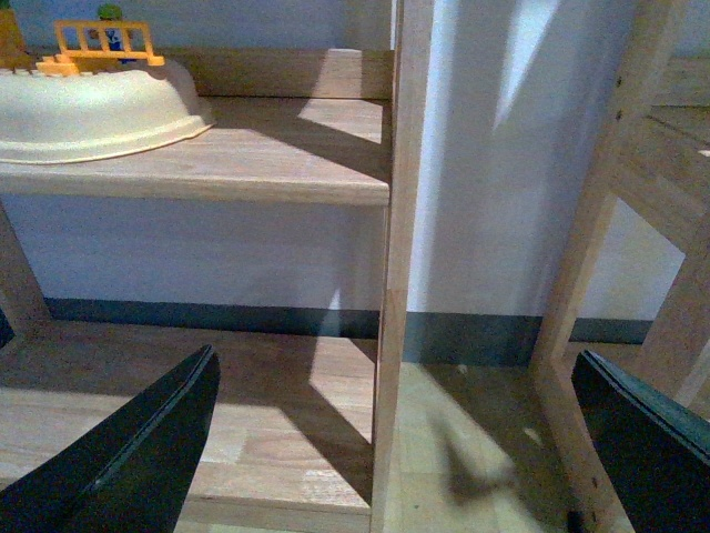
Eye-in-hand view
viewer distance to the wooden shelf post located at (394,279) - 336 mm.
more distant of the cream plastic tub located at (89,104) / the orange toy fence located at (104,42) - The orange toy fence.
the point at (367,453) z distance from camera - 550 mm.
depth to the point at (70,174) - 315 mm.
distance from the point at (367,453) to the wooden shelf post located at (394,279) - 307 mm.
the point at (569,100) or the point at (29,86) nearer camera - The point at (29,86).
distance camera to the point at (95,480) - 61 mm.
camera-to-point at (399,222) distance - 310 mm.
